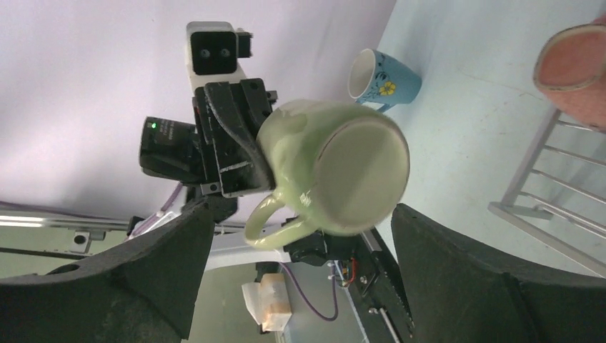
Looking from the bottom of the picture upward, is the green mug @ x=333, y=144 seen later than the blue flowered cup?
No
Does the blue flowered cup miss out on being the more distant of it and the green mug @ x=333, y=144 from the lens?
No
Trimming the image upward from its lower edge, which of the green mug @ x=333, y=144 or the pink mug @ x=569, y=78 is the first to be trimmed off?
The green mug
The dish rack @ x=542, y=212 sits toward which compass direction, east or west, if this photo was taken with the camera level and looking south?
West
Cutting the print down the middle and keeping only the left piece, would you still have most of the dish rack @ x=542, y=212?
No
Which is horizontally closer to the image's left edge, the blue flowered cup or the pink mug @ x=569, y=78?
The blue flowered cup
